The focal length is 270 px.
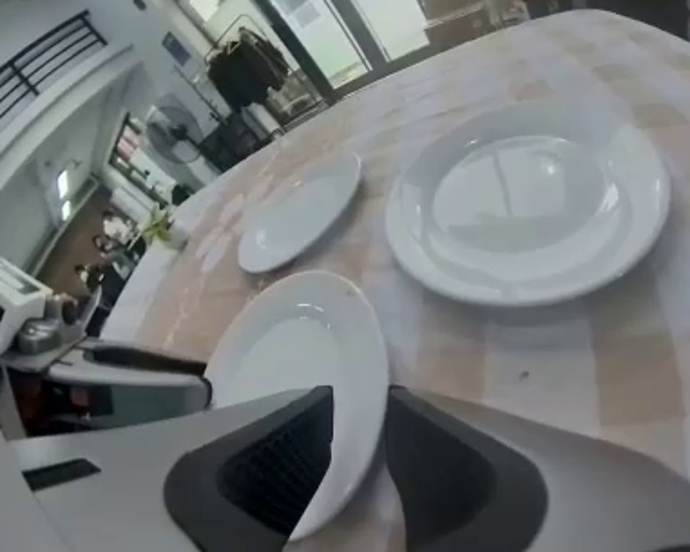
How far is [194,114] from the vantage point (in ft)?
10.729

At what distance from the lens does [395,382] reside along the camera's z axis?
0.117 m

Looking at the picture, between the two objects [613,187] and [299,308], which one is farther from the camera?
[299,308]

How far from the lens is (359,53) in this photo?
96.39 inches

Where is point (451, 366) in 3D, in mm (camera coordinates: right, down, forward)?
(44, 38, 105)

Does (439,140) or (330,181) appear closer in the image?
(439,140)

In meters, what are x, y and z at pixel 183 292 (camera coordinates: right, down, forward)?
(-0.223, 0.026, 0.348)

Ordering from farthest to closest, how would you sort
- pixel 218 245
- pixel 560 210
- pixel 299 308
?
pixel 218 245 → pixel 299 308 → pixel 560 210

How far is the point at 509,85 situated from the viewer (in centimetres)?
17.6

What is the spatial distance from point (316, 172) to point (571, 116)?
0.778 ft

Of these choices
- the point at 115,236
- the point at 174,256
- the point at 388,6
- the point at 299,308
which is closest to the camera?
the point at 299,308

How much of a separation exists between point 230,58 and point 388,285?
345.7cm

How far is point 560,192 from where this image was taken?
10.4 centimetres

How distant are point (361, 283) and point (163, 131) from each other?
4.394 m

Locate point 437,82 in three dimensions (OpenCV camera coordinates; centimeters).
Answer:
(10.7, -22.6, 25.7)

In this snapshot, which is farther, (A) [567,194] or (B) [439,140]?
(B) [439,140]

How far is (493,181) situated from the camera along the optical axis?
13.4cm

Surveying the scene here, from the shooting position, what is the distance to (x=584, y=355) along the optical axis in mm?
78

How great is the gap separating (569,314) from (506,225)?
0.166 ft

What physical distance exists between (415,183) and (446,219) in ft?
0.133

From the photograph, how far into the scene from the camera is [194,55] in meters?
2.476

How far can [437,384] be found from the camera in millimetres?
105

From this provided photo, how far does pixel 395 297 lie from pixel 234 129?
397.1 cm
